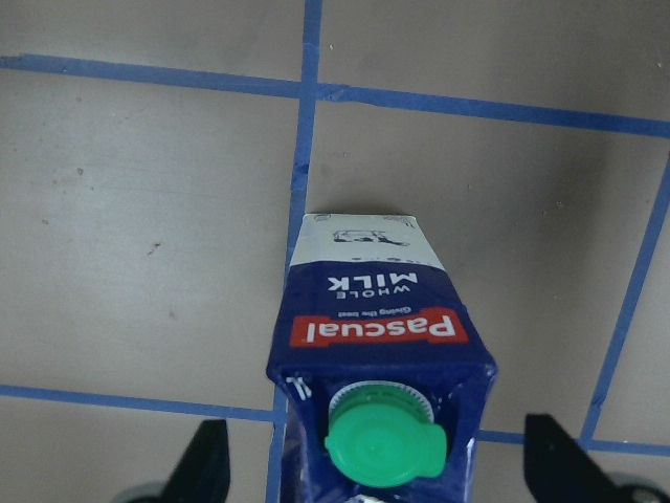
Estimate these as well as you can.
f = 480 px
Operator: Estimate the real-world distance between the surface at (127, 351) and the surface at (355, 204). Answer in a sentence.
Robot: The real-world distance between the surface at (127, 351) and the surface at (355, 204) is approximately 200 millimetres.
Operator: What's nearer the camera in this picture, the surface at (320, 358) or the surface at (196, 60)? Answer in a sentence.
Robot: In the comparison between the surface at (320, 358) and the surface at (196, 60), the closer to the camera is the surface at (320, 358).
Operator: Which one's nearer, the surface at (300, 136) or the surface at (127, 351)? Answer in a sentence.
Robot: Depth-wise, of the surface at (300, 136) and the surface at (127, 351), the nearer is the surface at (300, 136).
